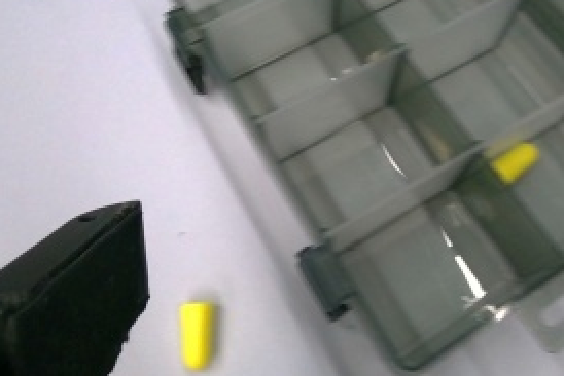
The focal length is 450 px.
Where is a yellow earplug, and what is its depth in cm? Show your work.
Pixel: (196, 311)
Opposite edges: (196, 303), (196, 368)
Size in the image = 368 - 303 = 65 px
True size ≈ 2.4 cm
Depth = focal length · true size / size in the image = 450 · 2.4 / 65 = 16.6 cm
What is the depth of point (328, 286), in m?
0.152
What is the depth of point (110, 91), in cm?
21.5
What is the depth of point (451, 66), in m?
0.210
